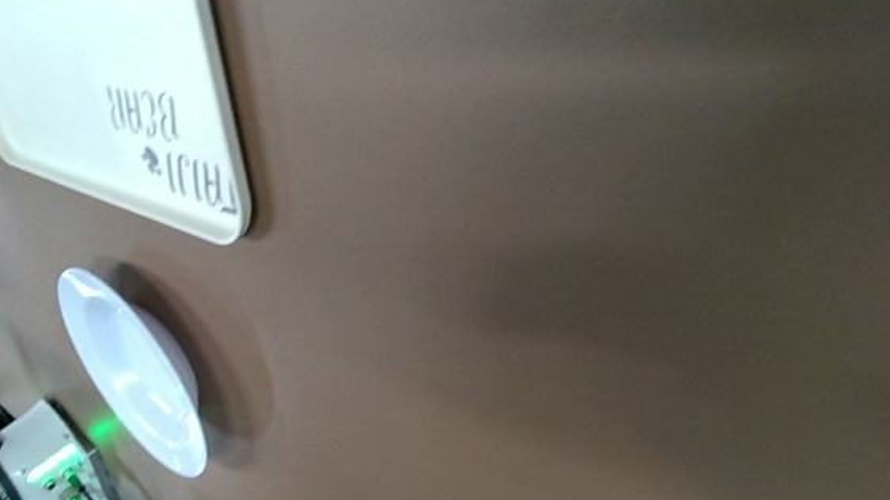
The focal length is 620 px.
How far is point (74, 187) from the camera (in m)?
0.483
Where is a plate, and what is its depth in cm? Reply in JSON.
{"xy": [137, 367], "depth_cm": 60.8}
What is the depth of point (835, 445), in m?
0.203
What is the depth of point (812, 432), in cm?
20.6
